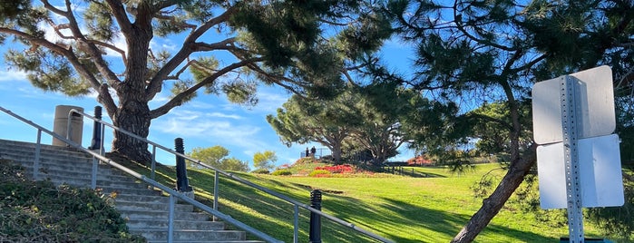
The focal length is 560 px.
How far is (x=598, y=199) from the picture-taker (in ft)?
11.6

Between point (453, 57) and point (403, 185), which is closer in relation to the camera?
point (453, 57)

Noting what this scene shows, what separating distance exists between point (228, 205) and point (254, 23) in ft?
12.7

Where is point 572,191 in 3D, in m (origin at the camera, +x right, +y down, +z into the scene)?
(1.68, 0.46, 3.68)

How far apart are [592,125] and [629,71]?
4516 millimetres

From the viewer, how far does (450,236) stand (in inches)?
603

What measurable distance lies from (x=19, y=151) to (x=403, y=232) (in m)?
9.22

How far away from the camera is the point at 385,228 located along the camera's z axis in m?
15.0

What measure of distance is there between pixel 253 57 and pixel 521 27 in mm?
7406

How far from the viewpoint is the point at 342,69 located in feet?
45.0

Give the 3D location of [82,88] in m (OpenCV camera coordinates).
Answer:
(-7.67, -1.08, 18.27)

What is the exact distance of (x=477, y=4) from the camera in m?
7.91

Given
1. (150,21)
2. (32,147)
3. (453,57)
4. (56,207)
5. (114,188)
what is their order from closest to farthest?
1. (56,207)
2. (453,57)
3. (114,188)
4. (32,147)
5. (150,21)

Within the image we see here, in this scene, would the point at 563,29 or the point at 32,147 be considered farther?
the point at 32,147

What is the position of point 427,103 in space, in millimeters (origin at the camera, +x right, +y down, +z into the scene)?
(1756, -281, 8875)

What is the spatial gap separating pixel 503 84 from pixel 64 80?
564 inches

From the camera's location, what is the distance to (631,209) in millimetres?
8906

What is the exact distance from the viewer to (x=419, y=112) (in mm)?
8961

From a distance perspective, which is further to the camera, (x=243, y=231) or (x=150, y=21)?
(x=150, y=21)

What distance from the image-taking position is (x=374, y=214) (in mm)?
17438

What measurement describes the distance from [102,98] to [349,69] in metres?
6.52

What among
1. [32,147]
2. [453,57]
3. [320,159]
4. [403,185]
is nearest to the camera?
[453,57]

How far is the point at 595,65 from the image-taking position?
7.80 meters
